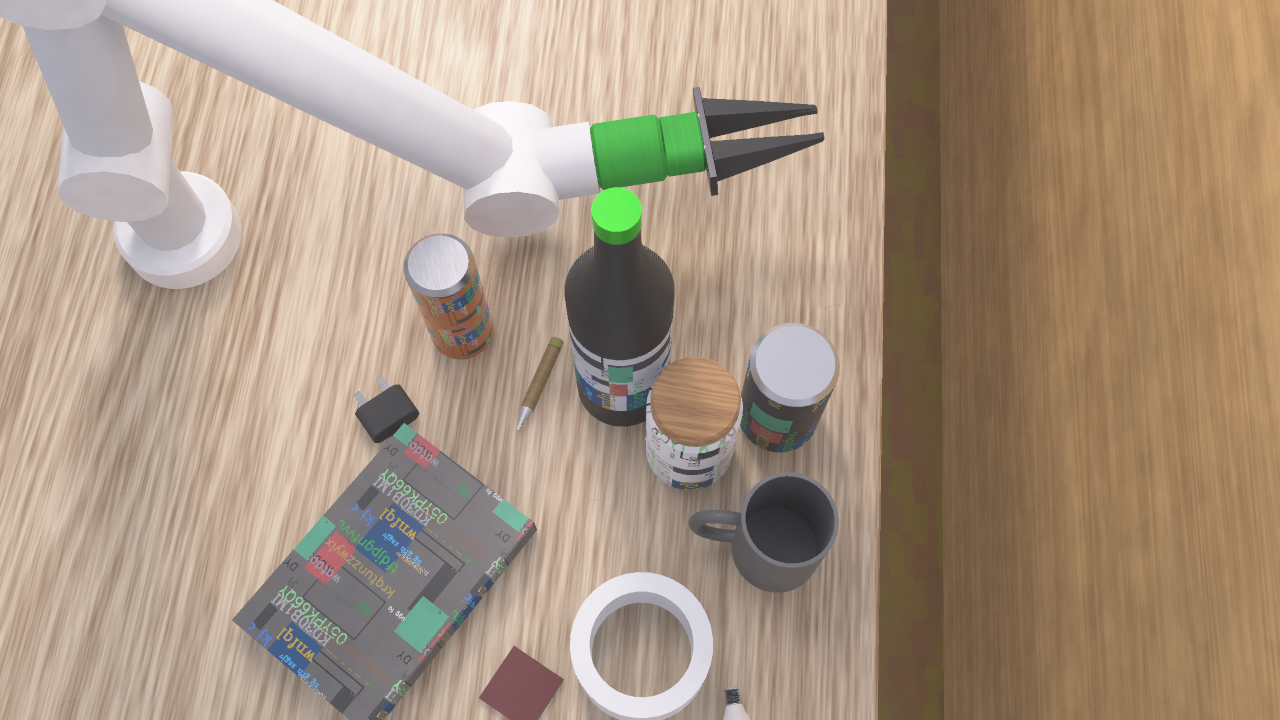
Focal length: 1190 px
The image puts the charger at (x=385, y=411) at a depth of 96.2 cm.
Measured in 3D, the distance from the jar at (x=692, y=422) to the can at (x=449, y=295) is 20.3 cm.
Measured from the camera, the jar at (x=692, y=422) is 84.7 cm away.
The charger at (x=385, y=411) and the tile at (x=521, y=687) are 24.4 cm apart.
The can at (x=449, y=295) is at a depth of 88.0 cm.
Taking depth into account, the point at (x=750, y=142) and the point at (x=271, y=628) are 52.4 cm apart.
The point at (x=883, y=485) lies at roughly 183.2 cm from the camera.
